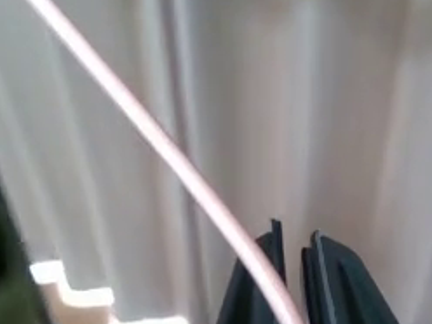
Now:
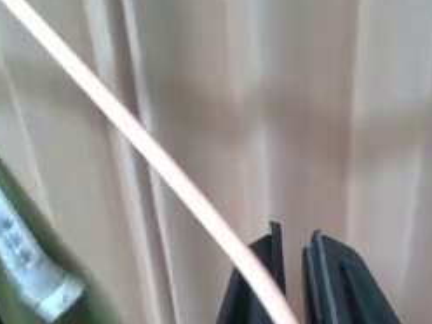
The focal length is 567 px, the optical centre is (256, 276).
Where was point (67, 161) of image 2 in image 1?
[84, 30]
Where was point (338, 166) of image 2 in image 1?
[394, 48]
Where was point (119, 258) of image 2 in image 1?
[139, 145]
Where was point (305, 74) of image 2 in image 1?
out of view
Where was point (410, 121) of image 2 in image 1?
out of view
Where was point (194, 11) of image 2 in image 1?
out of view
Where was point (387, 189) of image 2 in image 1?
out of view
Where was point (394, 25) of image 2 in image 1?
out of view
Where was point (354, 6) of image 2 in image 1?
out of view
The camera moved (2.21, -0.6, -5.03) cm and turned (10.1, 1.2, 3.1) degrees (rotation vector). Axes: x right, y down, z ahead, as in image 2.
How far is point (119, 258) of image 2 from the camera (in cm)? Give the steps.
In image 1: (139, 145)
Lens distortion: small
With the camera's turn undone = (139, 145) rotated by (-10.1, -1.2, -3.1) degrees = (125, 253)
Shift in x = 125 - 119 = 6 px, too small to triangulate
Depth: about 88.3 cm
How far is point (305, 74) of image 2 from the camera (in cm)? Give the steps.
In image 1: out of view, so can't triangulate
Depth: about 58.8 cm
